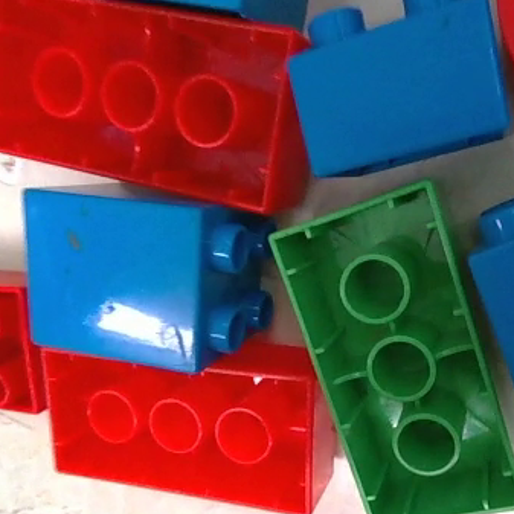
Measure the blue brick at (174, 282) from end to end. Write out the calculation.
Physical size: about 5.0 cm
Opposite edges: (27, 257), (272, 300)
Size in pixels = sqrt((272 - 27)^2 + (300 - 257)^2) = 249 px
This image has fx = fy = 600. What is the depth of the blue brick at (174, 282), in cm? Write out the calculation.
Depth = focal length * physical size / size in pixels = 600 * 5.0 / 249 = 12.0 cm
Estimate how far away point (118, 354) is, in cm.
11.7
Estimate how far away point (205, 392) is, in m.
0.13
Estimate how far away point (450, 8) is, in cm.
8.5
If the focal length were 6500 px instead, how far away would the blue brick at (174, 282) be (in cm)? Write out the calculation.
Depth = focal length * physical size / size in pixels = 6500 * 5.0 / 249 = 130.5 cm
